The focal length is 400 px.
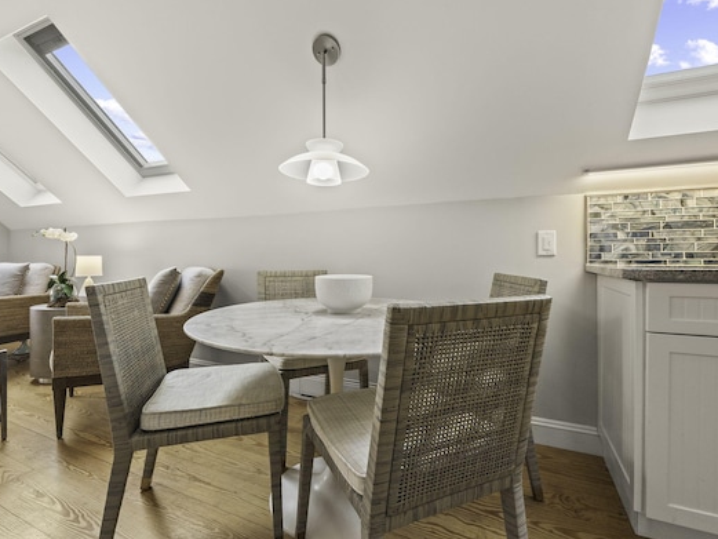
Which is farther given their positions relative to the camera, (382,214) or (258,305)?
(382,214)

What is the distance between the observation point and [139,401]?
1.26 m

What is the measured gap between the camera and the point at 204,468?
1.82m

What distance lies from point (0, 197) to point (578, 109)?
496 cm

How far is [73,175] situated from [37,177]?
1.41ft

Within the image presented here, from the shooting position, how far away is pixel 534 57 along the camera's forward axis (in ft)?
5.26

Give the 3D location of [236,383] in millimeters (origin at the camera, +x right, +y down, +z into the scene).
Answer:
(-424, 393, 1396)

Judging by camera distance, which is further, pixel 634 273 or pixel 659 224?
pixel 659 224

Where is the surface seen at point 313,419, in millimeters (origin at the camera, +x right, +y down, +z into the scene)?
(-135, 443, 1202)

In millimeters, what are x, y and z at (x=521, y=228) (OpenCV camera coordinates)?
(836, -214, 2082)

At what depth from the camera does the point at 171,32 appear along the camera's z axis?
6.36 feet

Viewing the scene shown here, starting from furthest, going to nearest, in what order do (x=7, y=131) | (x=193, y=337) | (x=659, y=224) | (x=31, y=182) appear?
(x=31, y=182), (x=7, y=131), (x=659, y=224), (x=193, y=337)

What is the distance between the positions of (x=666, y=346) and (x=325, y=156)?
1244mm

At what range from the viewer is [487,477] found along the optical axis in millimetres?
957

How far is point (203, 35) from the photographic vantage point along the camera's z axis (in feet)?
6.27

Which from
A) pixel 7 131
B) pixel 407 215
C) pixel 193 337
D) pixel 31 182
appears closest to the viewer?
pixel 193 337

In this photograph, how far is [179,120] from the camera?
237 cm

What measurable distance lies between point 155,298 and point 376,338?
79.4 inches

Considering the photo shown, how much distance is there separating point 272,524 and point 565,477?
4.06 feet

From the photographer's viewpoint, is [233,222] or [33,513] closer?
[33,513]

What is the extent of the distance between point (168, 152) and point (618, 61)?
2.50 meters

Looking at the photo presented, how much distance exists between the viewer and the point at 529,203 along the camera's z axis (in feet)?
6.75

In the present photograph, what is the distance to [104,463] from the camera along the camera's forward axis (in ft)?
6.07
